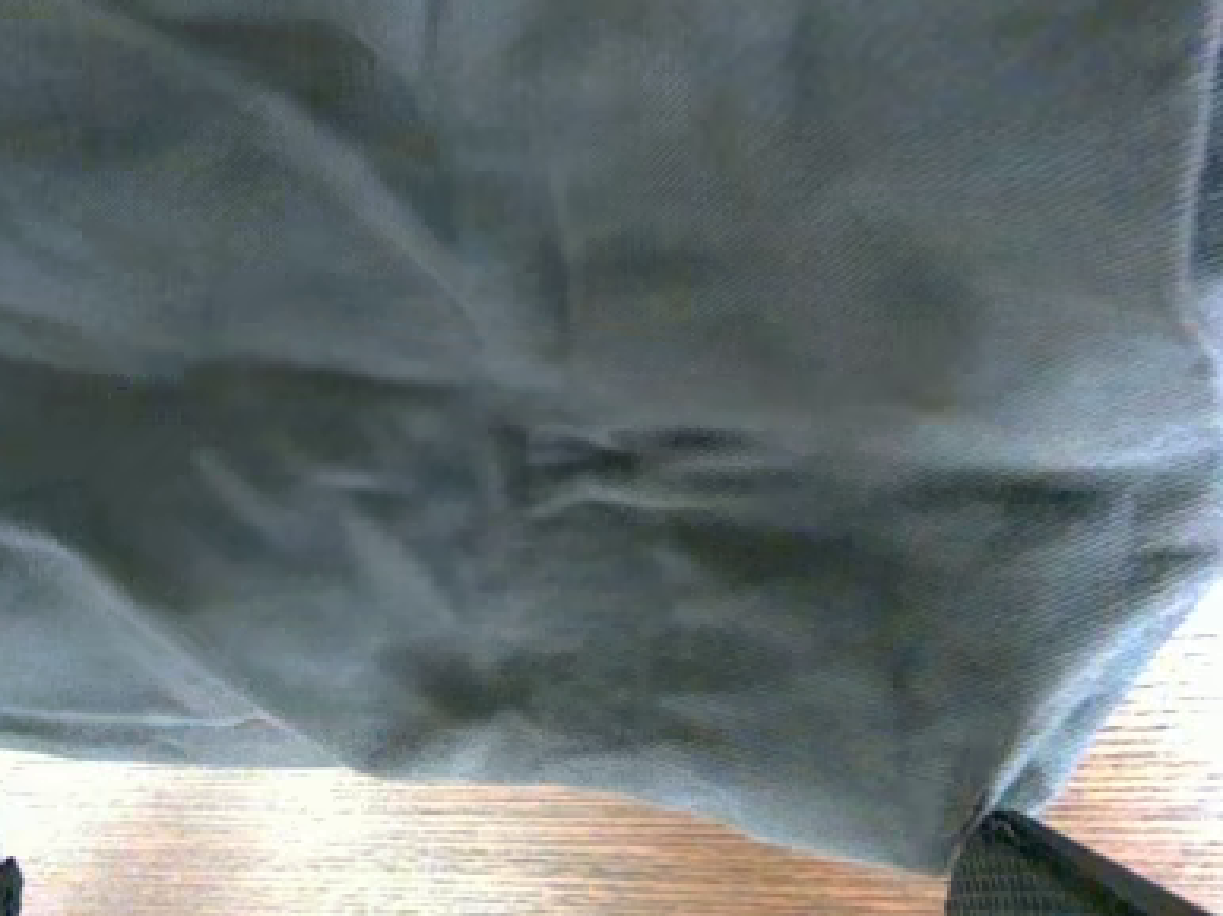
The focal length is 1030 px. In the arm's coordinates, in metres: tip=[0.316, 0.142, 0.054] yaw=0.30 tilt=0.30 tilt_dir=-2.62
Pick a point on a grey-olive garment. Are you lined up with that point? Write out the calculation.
Grey-olive garment: at (413, 347)
Where the gripper would land: (612, 519)
Gap right in the picture ≈ -0.032 m
Gap up in the picture ≈ 0.022 m
Picture right, in the arm's axes = (cos(yaw), sin(yaw)) = (cos(0.30), sin(0.30)) = (0.955, 0.296)
Picture up, in the arm's axes = (-sin(yaw), cos(yaw)) = (-0.296, 0.955)
Move = gap right × picture right + gap up × picture up = -0.032 × (0.955, 0.296) + 0.022 × (-0.296, 0.955) = (-0.037, 0.012) m
Goal = tip + move = (0.316, 0.142) + (-0.037, 0.012) = (0.279, 0.154) m
Distance to move = √((-0.037)² + 0.012²) = 0.039 m
Lined up (within 0.02 m)? 0.039 ≥ 0.02, so no
